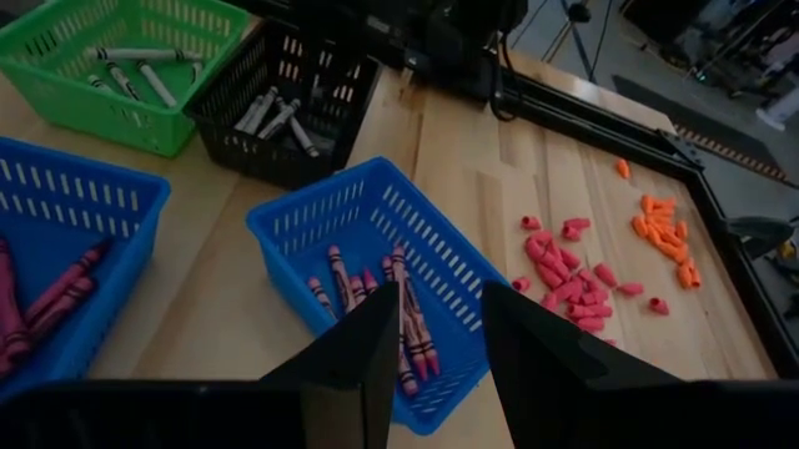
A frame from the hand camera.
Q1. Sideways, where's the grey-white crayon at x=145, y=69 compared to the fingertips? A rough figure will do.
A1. 22 centimeters left.

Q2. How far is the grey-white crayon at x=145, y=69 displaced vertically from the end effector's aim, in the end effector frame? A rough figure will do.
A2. 6 centimeters up.

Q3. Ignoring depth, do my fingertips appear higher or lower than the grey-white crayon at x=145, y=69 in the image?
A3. Lower.

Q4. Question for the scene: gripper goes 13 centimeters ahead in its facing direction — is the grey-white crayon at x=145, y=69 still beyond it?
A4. Yes.

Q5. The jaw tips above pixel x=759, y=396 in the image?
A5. Yes.

